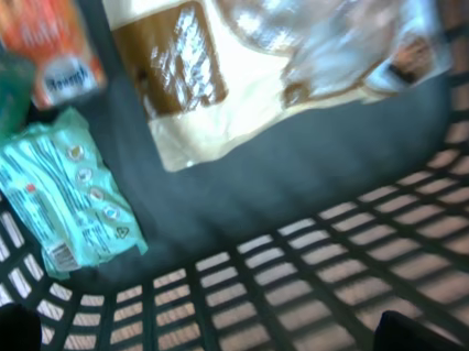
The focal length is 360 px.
[request] camera fixed. does the barcode move left or right to get centred horizontally?
[reply] right
[request] Picture-wise, does getting the mint-green printed packet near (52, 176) to the barcode require moving it down or up?
[reply] down
[request] Horizontally in the image, which side of the gripper is the mint-green printed packet on?
[reply] left
